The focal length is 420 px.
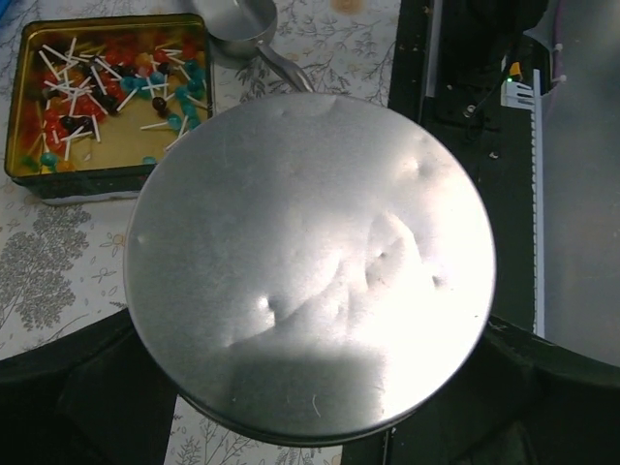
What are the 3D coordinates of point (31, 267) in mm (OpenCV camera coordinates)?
(-250, 32, 373)

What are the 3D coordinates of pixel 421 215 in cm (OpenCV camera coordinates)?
(2.5, -0.4, 9.4)

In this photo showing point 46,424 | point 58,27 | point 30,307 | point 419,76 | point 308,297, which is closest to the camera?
point 46,424

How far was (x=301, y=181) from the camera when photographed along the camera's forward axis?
97 millimetres

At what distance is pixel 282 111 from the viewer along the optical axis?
0.347 ft

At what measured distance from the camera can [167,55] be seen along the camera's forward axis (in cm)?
44.3

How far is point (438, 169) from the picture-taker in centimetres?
9.9

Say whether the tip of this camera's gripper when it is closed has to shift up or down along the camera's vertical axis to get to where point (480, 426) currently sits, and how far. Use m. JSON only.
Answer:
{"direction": "down", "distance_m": 0.025}

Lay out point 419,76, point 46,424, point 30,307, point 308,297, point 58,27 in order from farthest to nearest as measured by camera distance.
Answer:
point 419,76 → point 58,27 → point 30,307 → point 308,297 → point 46,424

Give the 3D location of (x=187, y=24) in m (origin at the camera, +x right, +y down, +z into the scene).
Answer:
(-0.124, -0.210, 0.422)

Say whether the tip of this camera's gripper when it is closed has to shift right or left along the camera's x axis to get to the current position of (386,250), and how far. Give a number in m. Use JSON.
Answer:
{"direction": "right", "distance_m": 0.017}

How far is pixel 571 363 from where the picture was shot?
0.243 feet

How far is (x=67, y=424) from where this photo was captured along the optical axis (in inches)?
2.80

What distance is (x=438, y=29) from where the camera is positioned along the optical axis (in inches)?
19.19

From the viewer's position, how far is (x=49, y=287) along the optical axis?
0.368 m

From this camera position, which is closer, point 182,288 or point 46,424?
point 46,424

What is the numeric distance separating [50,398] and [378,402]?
2.21 inches

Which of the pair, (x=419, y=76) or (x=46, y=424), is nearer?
(x=46, y=424)

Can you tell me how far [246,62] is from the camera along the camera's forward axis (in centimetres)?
46.1

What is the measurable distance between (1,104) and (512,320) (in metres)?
0.547

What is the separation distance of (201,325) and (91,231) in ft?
1.161

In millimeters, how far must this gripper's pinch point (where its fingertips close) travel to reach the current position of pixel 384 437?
254

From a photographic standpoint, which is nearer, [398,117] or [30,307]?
[398,117]

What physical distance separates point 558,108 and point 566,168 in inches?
2.97

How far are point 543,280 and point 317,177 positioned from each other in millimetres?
369

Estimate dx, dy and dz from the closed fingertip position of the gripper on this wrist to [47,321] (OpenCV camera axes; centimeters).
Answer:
(-22.5, 5.6, 20.9)

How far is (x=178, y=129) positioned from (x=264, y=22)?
15.5 centimetres
